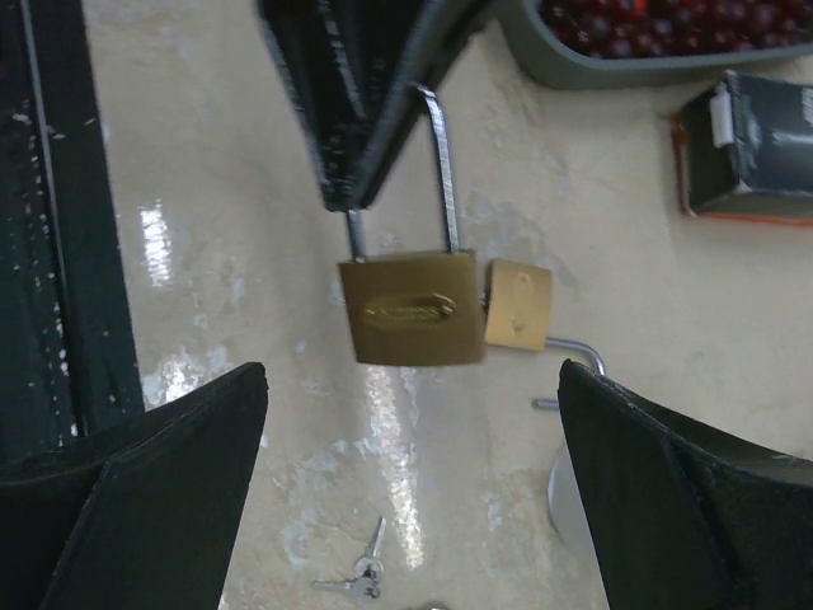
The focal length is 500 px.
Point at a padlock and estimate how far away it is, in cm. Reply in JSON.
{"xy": [517, 289], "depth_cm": 38.7}
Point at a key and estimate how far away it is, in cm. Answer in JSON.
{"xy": [369, 566], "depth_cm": 35.2}
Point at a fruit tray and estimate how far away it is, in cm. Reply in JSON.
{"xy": [557, 66], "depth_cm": 38.5}
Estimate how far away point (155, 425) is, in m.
0.094
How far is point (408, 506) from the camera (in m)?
0.363
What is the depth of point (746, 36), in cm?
43.1
